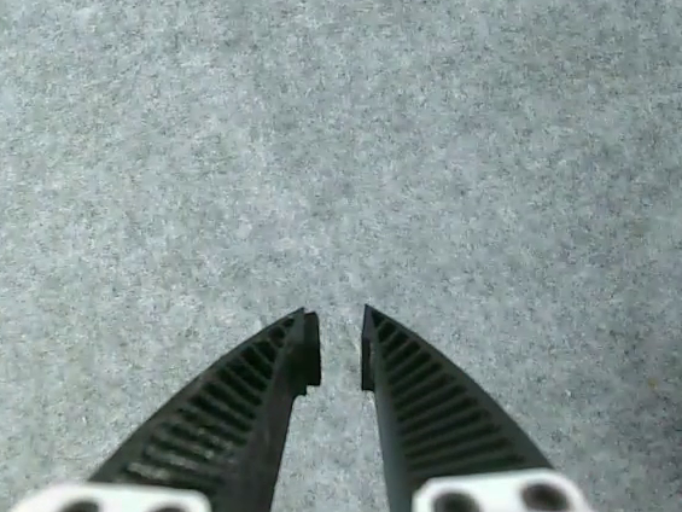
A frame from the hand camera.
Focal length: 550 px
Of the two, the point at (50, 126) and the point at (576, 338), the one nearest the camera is the point at (576, 338).
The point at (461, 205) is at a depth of 10.6 inches.
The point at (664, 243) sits 10.1 inches from the camera.
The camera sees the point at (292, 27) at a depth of 11.1 inches.
